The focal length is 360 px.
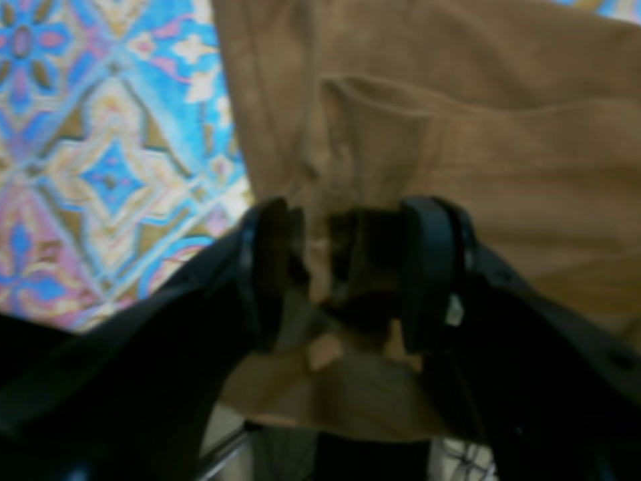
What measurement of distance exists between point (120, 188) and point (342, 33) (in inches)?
5.43

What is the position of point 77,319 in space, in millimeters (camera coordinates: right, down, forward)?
(-139, 46, 221)

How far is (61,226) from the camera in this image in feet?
0.71

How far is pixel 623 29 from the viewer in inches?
4.22

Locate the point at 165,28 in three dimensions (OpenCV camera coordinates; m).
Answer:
(-0.072, -0.100, 0.179)

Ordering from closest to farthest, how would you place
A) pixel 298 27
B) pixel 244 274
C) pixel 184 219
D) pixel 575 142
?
1. pixel 244 274
2. pixel 575 142
3. pixel 298 27
4. pixel 184 219

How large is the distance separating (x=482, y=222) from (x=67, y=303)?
22.9cm

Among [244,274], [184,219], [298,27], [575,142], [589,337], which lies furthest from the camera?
[184,219]

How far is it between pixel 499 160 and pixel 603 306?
6.2 cm

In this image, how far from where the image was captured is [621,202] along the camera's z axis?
0.11m

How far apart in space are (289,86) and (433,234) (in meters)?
0.10

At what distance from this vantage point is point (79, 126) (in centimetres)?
20.2

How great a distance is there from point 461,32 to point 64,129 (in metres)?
0.20

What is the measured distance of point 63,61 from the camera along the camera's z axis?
0.655 ft

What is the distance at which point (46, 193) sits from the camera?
21.5cm

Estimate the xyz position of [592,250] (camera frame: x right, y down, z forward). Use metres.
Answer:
(0.092, 0.003, 0.114)

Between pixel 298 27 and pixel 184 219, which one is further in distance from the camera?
pixel 184 219

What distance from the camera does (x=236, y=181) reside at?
17.9 centimetres

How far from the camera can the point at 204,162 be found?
18.2cm

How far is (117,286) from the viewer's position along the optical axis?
0.21 meters

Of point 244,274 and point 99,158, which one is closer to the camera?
point 244,274

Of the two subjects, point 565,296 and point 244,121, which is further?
point 244,121

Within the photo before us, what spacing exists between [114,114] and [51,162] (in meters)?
0.05
